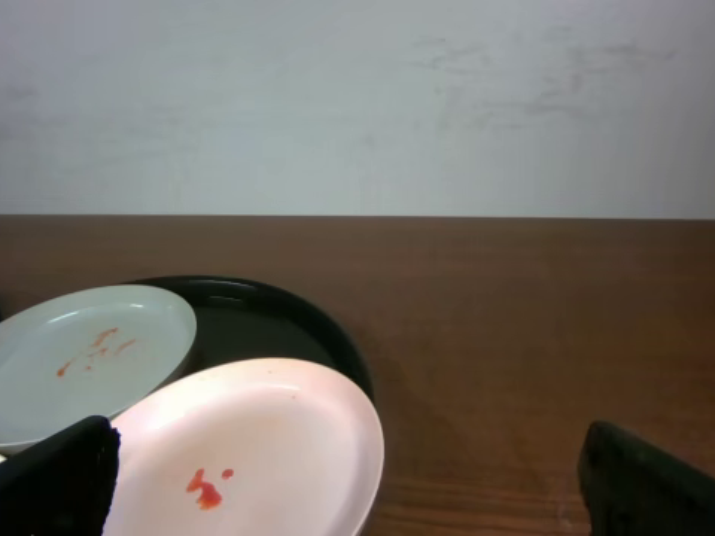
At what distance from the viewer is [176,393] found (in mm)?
318

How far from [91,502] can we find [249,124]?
58.1cm

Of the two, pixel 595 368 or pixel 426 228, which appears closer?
pixel 595 368

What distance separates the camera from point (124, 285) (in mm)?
468

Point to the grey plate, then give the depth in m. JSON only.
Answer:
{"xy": [61, 365], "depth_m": 0.390}

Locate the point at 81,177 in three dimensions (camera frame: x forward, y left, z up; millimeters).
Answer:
(679, 396, 129)

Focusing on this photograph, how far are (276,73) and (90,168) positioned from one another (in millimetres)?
309

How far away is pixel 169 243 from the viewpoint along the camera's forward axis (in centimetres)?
60.3

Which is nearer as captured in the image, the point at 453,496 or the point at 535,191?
the point at 453,496

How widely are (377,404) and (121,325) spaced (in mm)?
250

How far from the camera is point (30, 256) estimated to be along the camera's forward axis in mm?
587

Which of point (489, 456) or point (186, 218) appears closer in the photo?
point (489, 456)

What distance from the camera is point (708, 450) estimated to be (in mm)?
296

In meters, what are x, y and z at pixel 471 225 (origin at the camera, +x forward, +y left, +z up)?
(0.606, -0.142, 0.053)

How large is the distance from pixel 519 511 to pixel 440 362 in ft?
0.430

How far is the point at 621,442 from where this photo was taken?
8.3cm

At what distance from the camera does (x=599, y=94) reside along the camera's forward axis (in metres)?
0.545

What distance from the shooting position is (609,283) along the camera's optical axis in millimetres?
472
